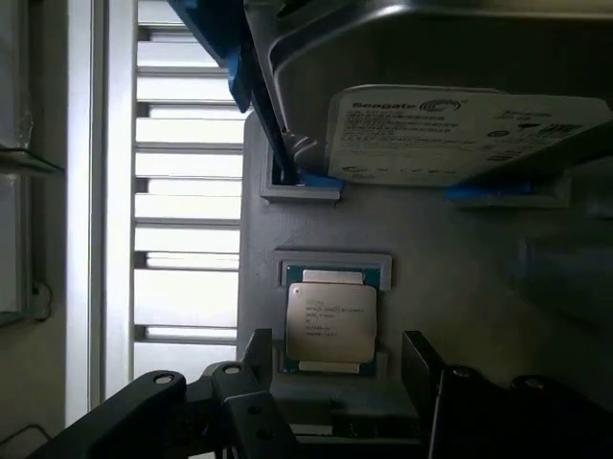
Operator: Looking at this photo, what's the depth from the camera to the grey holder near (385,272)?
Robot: Approximately 7 inches.
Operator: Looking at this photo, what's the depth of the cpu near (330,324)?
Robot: Approximately 7 inches.
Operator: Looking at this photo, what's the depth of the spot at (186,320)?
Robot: Approximately 8 inches.
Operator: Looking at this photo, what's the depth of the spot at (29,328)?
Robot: Approximately 41 inches.
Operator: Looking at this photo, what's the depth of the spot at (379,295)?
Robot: Approximately 7 inches.
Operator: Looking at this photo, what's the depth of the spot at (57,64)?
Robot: Approximately 39 inches.
